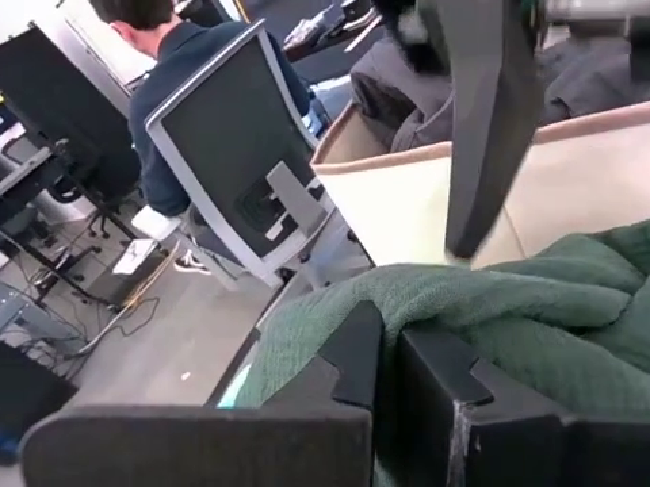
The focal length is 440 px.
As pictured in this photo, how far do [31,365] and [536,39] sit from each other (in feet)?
9.891

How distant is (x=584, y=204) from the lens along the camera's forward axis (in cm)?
25.9

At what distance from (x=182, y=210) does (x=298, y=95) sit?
1.818 ft

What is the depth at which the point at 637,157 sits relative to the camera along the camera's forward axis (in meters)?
0.224

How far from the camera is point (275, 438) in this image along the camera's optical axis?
0.034 metres

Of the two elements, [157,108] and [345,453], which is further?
[157,108]

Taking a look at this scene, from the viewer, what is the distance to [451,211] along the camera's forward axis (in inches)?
4.80

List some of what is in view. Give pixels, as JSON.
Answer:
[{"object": "green garment", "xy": [545, 311]}]

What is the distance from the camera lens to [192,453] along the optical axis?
0.115 ft

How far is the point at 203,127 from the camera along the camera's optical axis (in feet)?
3.930

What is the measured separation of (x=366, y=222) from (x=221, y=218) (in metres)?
1.033

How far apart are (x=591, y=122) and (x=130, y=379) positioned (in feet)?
8.313

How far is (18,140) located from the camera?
107.26 inches

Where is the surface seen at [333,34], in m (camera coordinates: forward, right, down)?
(2.162, 0.044, -1.031)

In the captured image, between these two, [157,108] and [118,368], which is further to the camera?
[118,368]

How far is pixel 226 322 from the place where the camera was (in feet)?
7.292

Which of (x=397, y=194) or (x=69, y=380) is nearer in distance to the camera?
(x=397, y=194)

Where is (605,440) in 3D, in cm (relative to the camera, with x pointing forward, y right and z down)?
(3.3, 2.2, 1.5)
